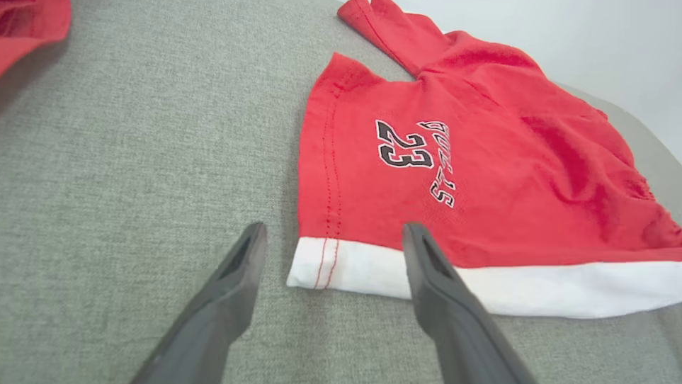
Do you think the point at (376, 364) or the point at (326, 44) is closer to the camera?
The point at (376, 364).
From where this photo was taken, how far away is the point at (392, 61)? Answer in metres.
About 0.275 meters.
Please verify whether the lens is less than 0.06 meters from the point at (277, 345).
No.
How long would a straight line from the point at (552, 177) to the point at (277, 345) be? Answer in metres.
About 0.222 meters.
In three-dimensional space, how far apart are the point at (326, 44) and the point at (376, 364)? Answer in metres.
About 0.211 meters.
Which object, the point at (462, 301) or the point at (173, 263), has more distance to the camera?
The point at (173, 263).
